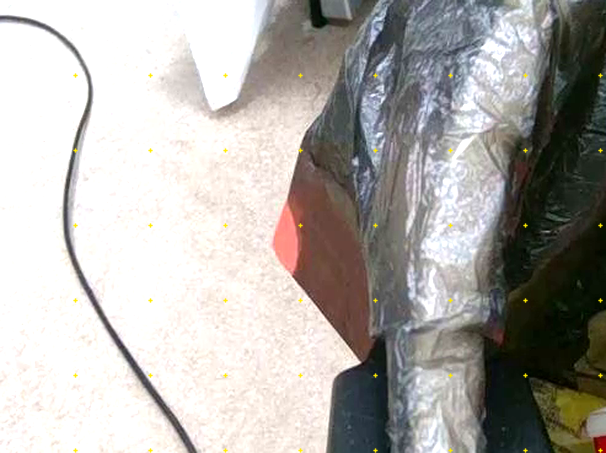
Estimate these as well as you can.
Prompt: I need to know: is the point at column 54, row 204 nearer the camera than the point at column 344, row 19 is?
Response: Yep

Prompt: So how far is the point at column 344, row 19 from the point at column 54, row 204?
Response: About 473 millimeters

